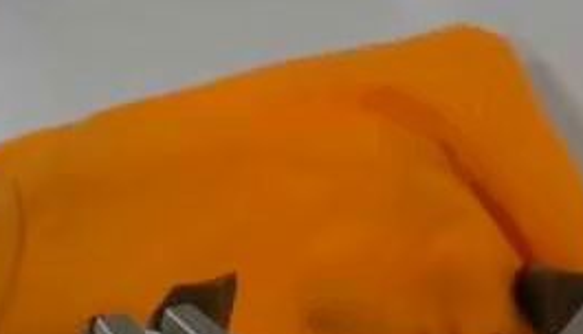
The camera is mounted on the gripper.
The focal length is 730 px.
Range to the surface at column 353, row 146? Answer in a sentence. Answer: The range from the camera to the surface at column 353, row 146 is 30.6 cm.
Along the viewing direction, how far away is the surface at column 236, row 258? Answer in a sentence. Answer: Along the camera's viewing axis, the surface at column 236, row 258 is 28.7 cm out.
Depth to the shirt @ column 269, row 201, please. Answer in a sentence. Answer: In camera coordinates, the shirt @ column 269, row 201 has a depth of 30.3 cm.
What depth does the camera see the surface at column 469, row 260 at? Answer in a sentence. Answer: The surface at column 469, row 260 has a depth from the camera of 24.5 cm.
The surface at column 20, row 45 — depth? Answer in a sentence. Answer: The surface at column 20, row 45 is at a depth of 52.2 cm.
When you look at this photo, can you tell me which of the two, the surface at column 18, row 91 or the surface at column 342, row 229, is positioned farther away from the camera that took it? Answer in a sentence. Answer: Between the surface at column 18, row 91 and the surface at column 342, row 229, the one lying at greater depth is the surface at column 18, row 91.
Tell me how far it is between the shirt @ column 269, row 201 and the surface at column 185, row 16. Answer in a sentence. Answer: The surface at column 185, row 16 lies at a distance from the shirt @ column 269, row 201 of about 21.7 cm.
